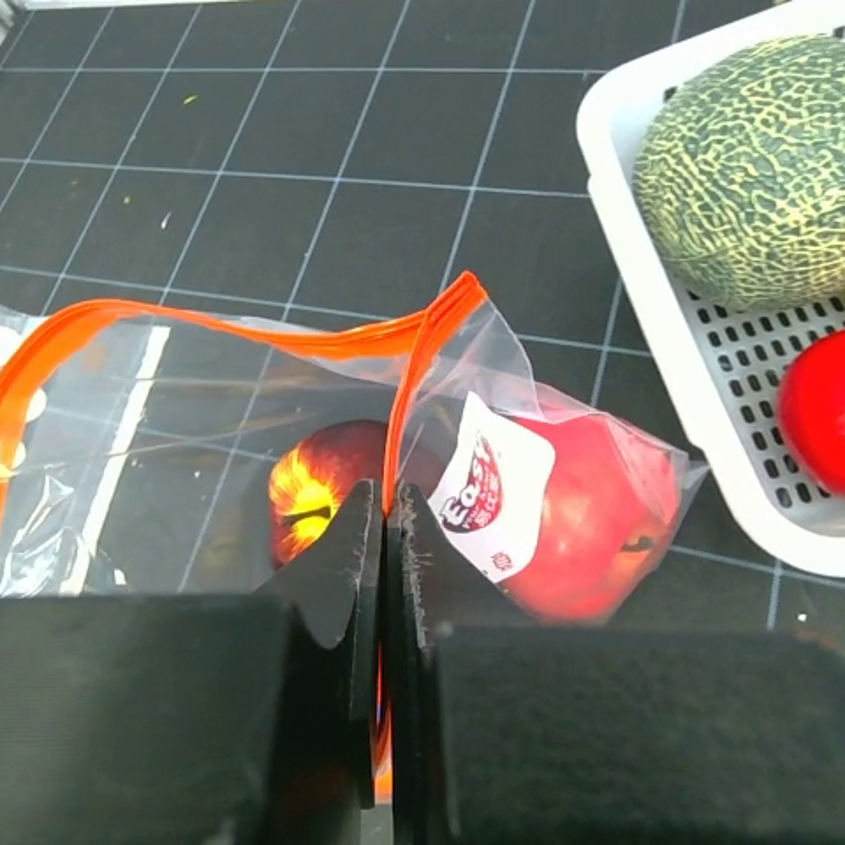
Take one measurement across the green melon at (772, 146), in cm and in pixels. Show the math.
Real size ≈ 11.0 cm
Edge pixels: (732, 56), (837, 290)
Size in the image = sqrt((837 - 732)^2 + (290 - 56)^2) = 256 px
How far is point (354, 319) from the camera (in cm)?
45.5
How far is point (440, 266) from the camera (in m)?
0.453
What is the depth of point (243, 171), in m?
0.534
